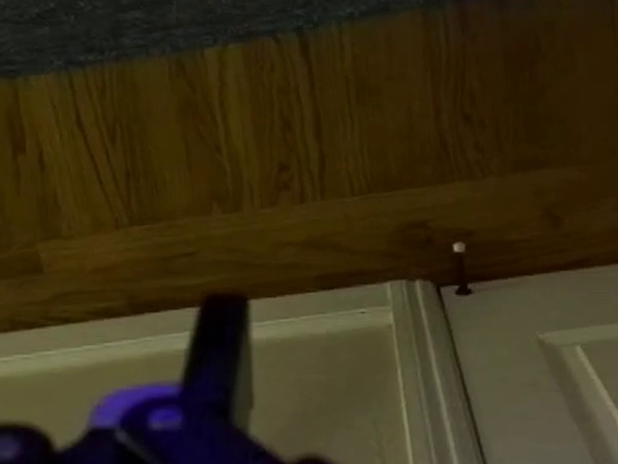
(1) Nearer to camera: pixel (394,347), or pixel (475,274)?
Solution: pixel (394,347)
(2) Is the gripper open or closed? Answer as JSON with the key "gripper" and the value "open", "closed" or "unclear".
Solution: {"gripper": "unclear"}
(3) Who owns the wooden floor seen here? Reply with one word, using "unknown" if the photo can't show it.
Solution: Unknown
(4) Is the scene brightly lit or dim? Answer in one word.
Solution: Dim
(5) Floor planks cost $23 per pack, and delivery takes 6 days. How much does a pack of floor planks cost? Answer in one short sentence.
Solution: A pack of floor planks costs $23.
